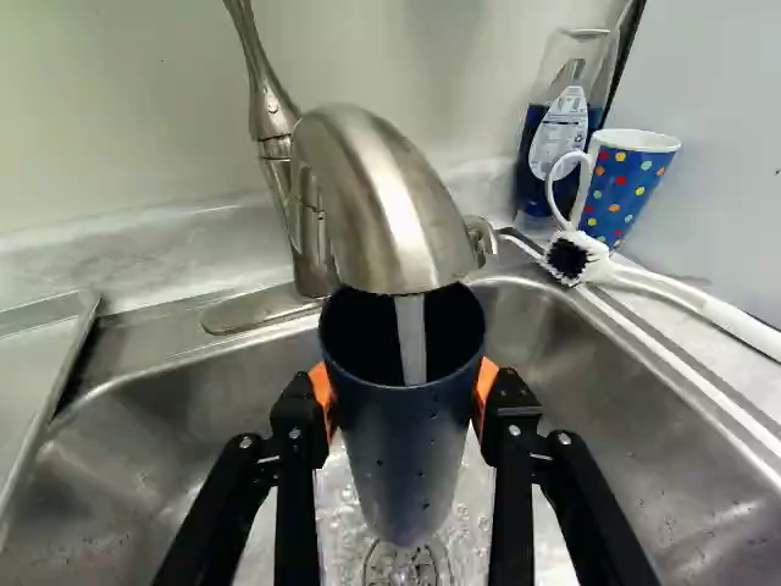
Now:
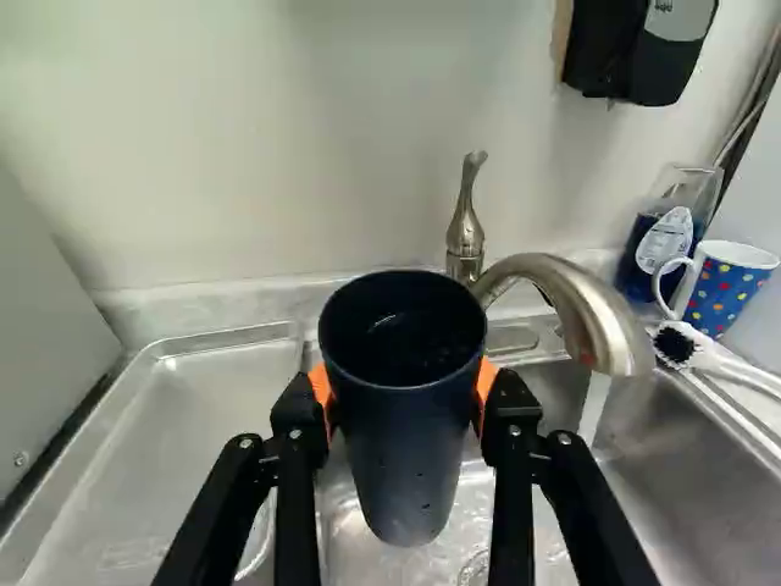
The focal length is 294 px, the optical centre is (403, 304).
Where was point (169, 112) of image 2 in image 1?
out of view
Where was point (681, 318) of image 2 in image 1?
[576, 227]
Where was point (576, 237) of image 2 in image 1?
[464, 143]
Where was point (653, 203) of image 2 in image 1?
[545, 89]
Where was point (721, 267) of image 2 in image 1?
[617, 157]
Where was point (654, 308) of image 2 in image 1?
[551, 222]
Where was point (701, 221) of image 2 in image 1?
[598, 105]
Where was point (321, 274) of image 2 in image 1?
[117, 216]
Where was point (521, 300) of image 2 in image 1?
hidden
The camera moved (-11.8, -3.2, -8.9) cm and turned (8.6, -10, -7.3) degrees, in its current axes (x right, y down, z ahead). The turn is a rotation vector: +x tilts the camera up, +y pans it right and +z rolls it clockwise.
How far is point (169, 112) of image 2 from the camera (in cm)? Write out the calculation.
Match in image 1: out of view, so can't triangulate
Depth by eye ≈ 33.4 cm
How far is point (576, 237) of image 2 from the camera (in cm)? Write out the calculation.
Match in image 1: (464, 143)
Lens distortion: small
With the camera's turn undone = (464, 143) rotated by (-8.6, 10, 7.3) degrees = (531, 201)
Disparity in x = 531 - 576 = -45 px
Pixels from centre = 531 - 403 = 128 px
Depth = (focal length × move right - pixels from centre × move ahead) / disparity = (294 × (-11.8) - 128 × (-8.9)) / (-45) = (-3469.2 - (-1139.2)) / (-45) = -2330 / (-45) = 51.8 cm
